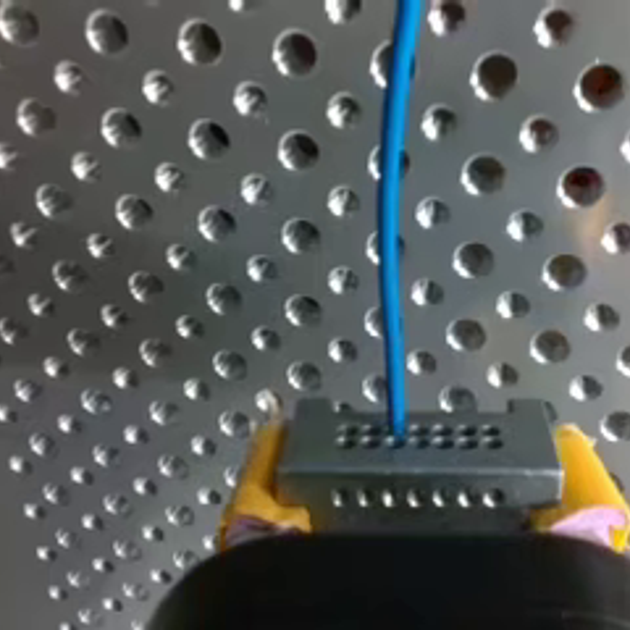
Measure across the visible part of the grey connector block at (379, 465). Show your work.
True span ≈ 4.1 cm
Edges: (279, 464), (560, 468)
Apparent span = sqrt((560 - 279)^2 + (468 - 464)^2) = 281 px
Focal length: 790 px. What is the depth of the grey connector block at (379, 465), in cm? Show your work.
Depth = focal length * true span / apparent span = 790 * 4.1 / 281 = 11.5 cm
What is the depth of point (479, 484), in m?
0.11
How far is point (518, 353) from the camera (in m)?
0.19
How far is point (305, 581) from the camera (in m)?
0.08
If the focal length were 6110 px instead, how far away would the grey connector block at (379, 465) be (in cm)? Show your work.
Depth = focal length * true span / apparent span = 6110 * 4.1 / 281 = 89.1 cm
